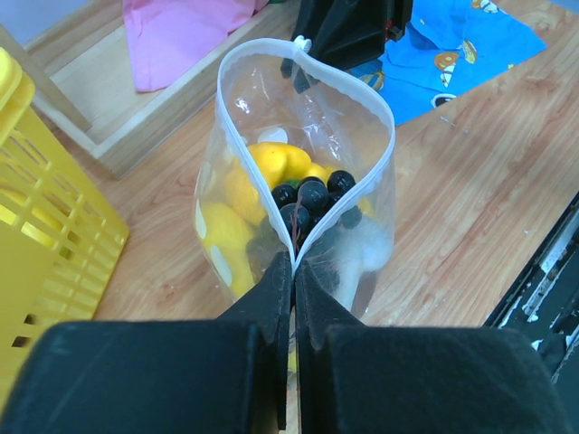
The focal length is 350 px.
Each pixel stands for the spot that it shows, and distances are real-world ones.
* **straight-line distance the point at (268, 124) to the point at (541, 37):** 48.7 cm
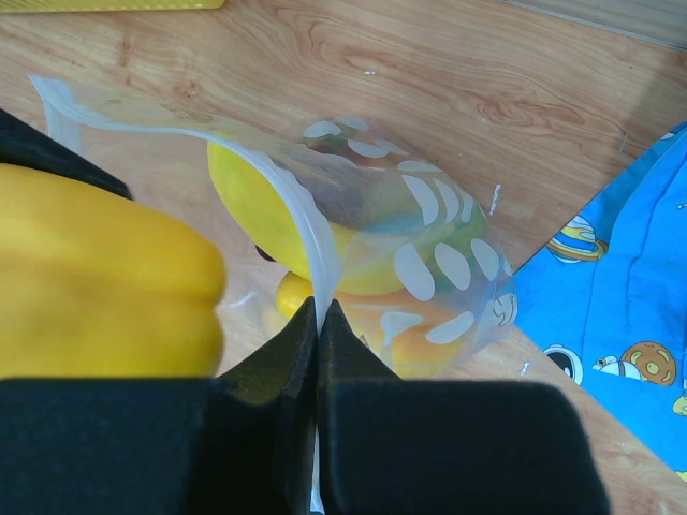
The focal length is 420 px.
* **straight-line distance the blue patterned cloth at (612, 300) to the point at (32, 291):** 36.5 cm
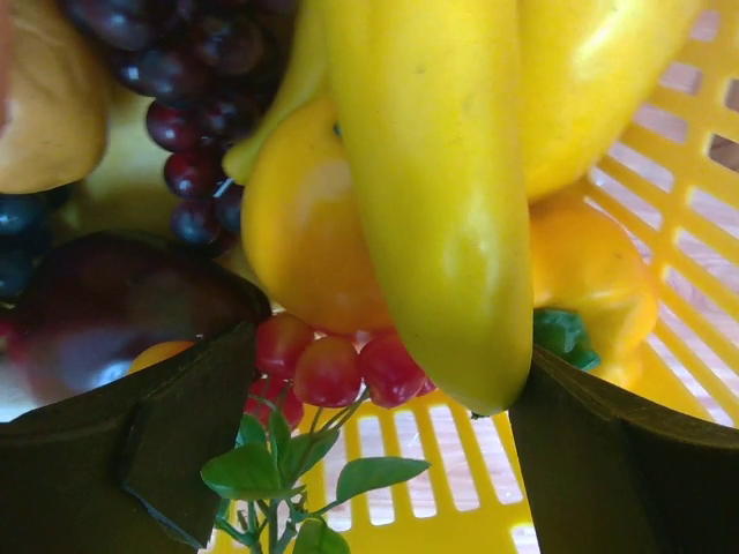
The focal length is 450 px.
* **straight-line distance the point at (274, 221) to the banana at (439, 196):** 5.8 cm
